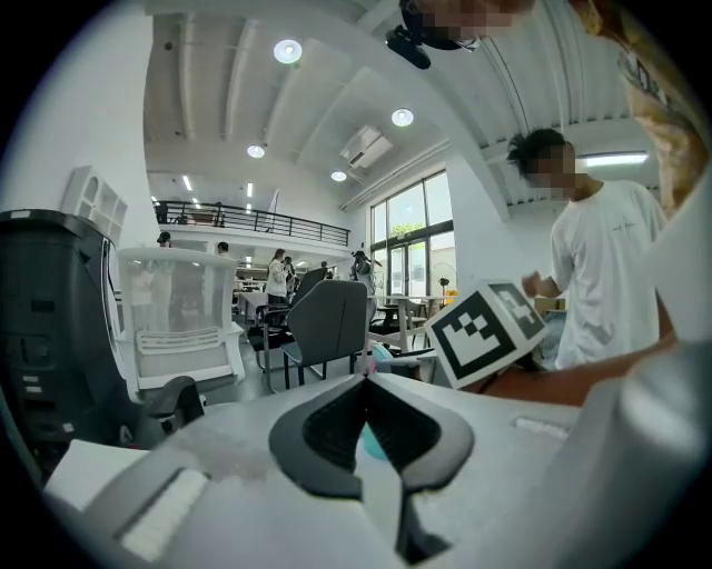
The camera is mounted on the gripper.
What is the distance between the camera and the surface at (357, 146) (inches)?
Roughly 145.7 inches.
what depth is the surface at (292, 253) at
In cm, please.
Roughly 551.8 centimeters.
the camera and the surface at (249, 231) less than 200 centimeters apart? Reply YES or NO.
NO.
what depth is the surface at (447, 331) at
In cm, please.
Roughly 12.6 centimeters.
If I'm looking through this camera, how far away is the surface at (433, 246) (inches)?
Roughly 158.6 inches.
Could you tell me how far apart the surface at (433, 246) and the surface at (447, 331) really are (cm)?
Roughly 444.8 centimeters.
